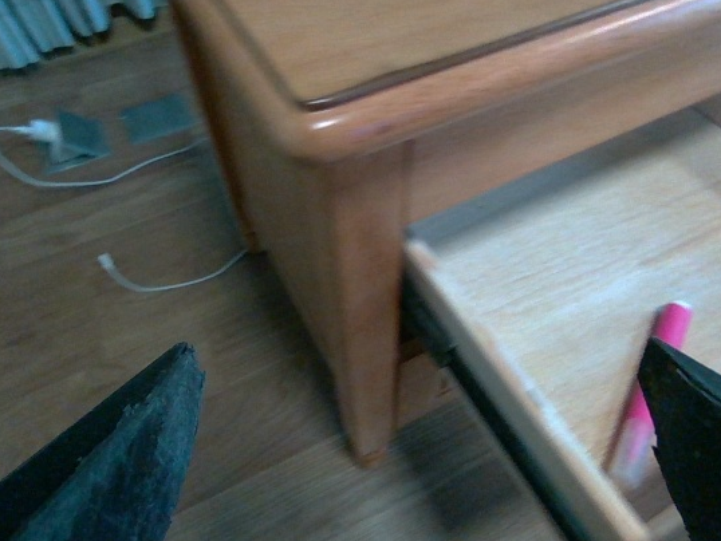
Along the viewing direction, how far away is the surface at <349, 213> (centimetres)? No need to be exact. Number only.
24
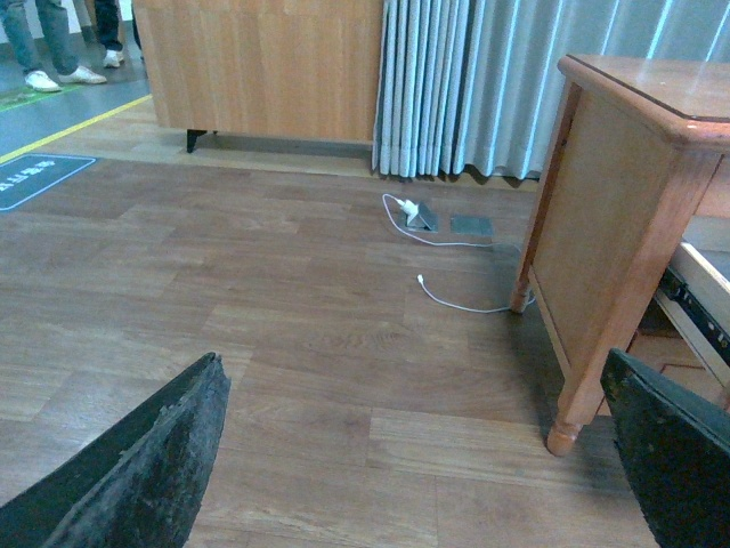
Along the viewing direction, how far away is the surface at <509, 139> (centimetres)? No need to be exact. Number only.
163
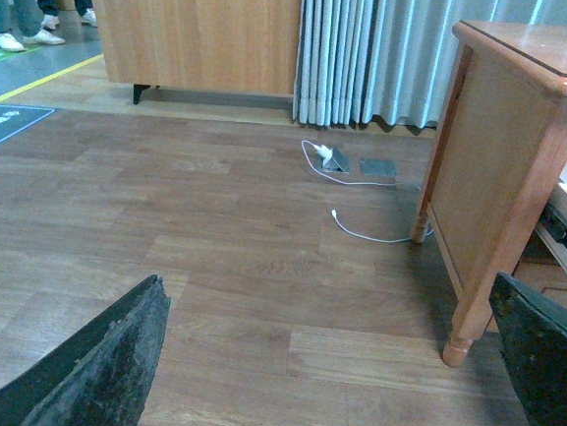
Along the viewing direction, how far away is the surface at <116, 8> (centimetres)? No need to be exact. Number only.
160
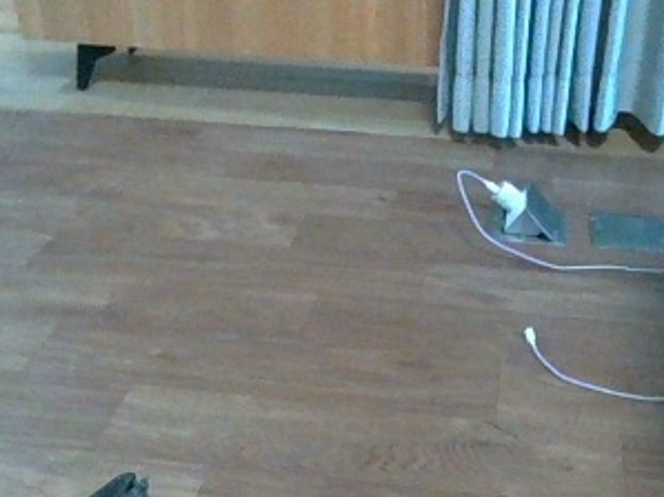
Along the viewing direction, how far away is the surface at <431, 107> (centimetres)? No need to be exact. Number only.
183
